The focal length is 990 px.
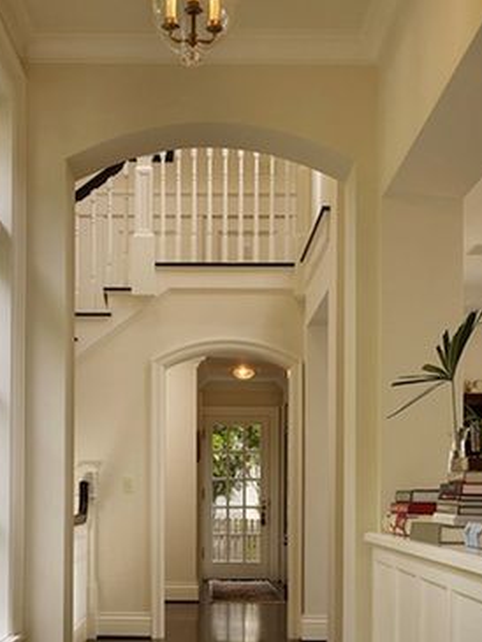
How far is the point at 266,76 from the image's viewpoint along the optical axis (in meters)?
4.83

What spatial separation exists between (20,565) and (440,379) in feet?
6.71

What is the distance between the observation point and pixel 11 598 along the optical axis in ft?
13.8

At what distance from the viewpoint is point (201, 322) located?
8.19 metres

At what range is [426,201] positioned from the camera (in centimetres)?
467

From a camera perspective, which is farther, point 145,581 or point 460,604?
point 145,581

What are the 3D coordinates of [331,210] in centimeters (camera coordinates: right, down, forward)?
(55, -67, 622)

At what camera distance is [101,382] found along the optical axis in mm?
8005

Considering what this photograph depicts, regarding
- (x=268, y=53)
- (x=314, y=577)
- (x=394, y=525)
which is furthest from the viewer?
(x=314, y=577)

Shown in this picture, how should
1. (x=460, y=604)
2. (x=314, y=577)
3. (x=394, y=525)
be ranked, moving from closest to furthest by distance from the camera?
(x=460, y=604) < (x=394, y=525) < (x=314, y=577)

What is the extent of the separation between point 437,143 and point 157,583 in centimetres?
481

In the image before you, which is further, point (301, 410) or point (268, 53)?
point (301, 410)

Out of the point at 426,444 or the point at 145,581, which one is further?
the point at 145,581

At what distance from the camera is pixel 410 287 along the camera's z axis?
4.60m

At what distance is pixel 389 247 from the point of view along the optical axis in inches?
182

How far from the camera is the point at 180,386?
10.6 meters

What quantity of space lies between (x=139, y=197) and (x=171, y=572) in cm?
425

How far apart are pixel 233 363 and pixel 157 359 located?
379cm

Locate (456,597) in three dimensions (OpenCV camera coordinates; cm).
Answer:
(65, 83, 297)

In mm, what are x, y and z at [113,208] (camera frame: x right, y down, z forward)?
(-1071, -938, 8406)

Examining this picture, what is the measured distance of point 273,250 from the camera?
8.73m

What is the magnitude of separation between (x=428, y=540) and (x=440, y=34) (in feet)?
5.74

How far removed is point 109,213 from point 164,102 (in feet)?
11.7
